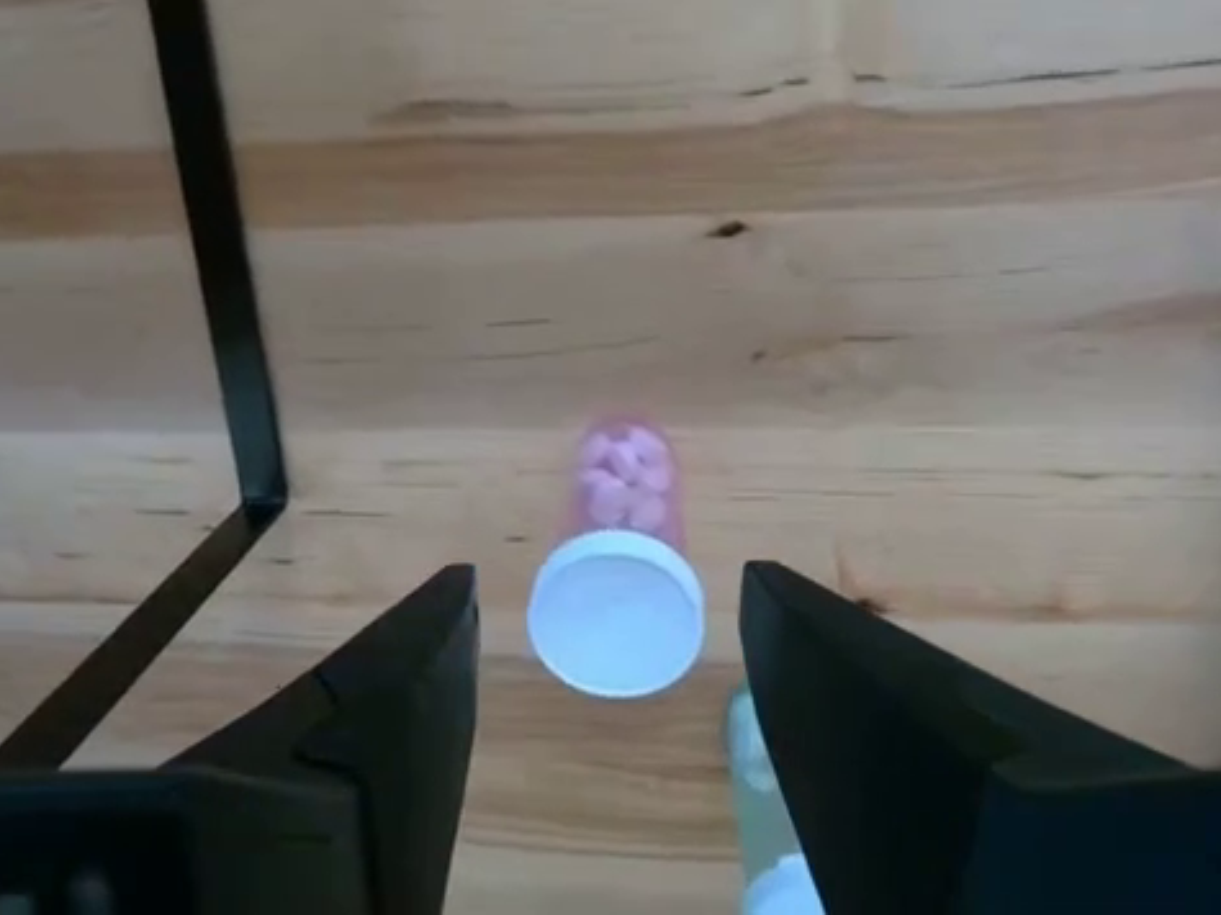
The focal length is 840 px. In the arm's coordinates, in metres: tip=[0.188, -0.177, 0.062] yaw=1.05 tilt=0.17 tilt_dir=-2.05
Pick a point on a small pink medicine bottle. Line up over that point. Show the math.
Small pink medicine bottle: pixel (615, 595)
Where the gripper would land: (633, 548)
Error right in the picture ≈ -0.002 m
Error up in the picture ≈ -0.008 m
Picture right, in the arm's axes = (cos(yaw), sin(yaw)) = (cos(1.05), sin(1.05)) = (0.498, 0.867)
Picture up, in the arm's axes = (-sin(yaw), cos(yaw)) = (-0.867, 0.498)
Move = error right × picture right + error up × picture up = -0.002 × (0.498, 0.867) + (-0.008) × (-0.867, 0.498) = (0.006, -0.006) m
Target = tip + move = (0.188, -0.177) + (0.006, -0.006) = (0.194, -0.183) m
Distance to move = √(0.006² + (-0.006)²) = 0.008 m
Lined up before the move (within 0.02 m)? 0.008 < 0.02, so yes
